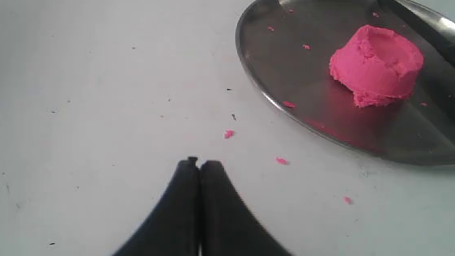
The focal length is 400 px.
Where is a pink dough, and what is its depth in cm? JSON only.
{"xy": [378, 64], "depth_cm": 32.9}
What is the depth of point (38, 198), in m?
0.251
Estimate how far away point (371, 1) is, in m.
0.471
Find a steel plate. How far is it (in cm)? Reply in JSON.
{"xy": [317, 15], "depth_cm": 44.9}
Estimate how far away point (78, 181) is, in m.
0.262
